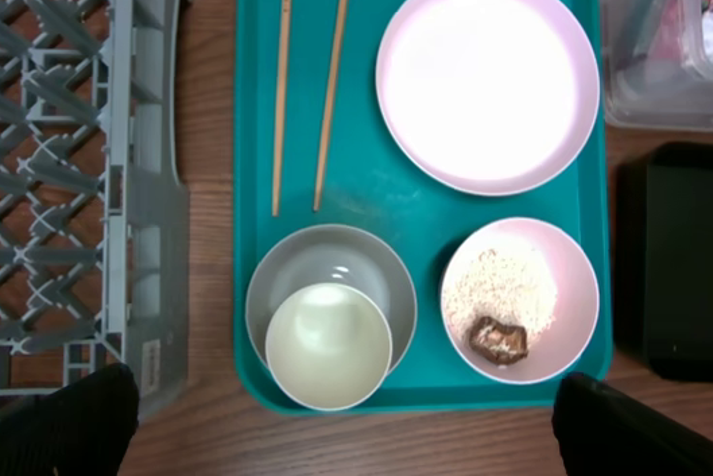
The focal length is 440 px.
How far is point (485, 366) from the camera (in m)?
0.323
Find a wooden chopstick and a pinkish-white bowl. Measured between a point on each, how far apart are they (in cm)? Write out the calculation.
Wooden chopstick: at (333, 78), depth: about 35.8 cm
Pinkish-white bowl: at (488, 84), depth: about 36.8 cm
Offset in the image plane: about 13.0 cm
Depth offset = 36.8 - 35.8 = 1.0 cm
Total distance = sqrt(offset in the image plane^2 + depth offset^2) = sqrt(13.0^2 + 1.0^2) = 13.0 cm
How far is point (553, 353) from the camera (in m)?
0.330
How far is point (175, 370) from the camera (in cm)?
31.9
